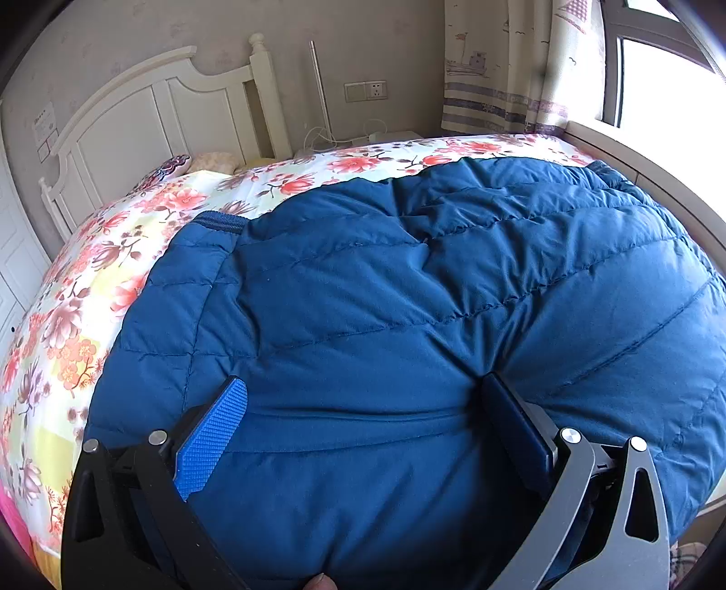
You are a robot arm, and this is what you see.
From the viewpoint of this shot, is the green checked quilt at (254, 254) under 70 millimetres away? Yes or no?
This photo doesn't show any green checked quilt.
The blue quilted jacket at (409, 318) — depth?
About 119 millimetres.
